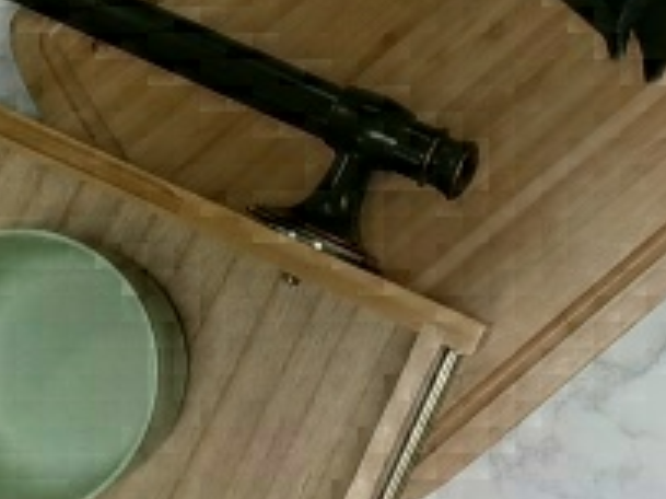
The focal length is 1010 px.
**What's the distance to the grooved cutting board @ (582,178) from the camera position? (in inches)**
17.6 inches

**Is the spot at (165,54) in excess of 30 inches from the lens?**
nope

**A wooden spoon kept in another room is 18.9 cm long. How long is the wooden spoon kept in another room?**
The wooden spoon is 18.9 cm long.

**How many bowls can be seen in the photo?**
Just one

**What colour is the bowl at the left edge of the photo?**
Pale green

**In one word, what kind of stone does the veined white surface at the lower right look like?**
Marble

